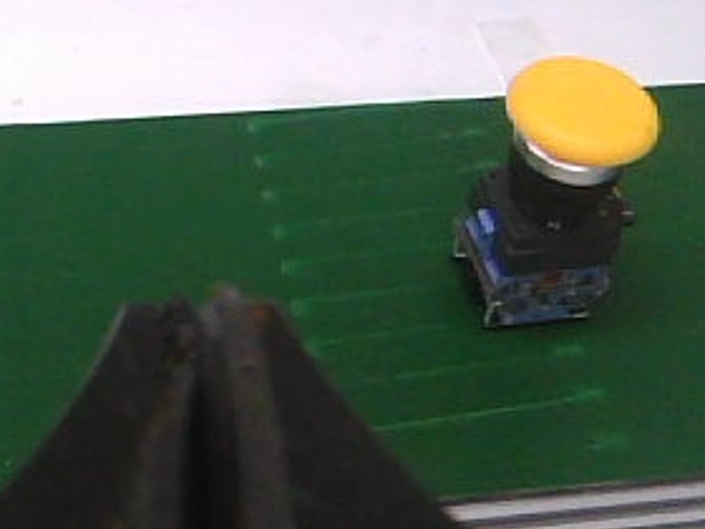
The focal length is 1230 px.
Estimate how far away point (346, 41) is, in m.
0.56
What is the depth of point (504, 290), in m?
0.34
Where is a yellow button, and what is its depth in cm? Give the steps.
Pixel: (577, 107)
Edge pixels: (509, 110), (655, 110)
Apparent size = 655 − 509 = 146 px
Real size ≈ 3.6 cm
Distance = focal length × real size / apparent size = 1230 × 3.6 / 146 = 30.3 cm
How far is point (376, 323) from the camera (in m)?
0.35
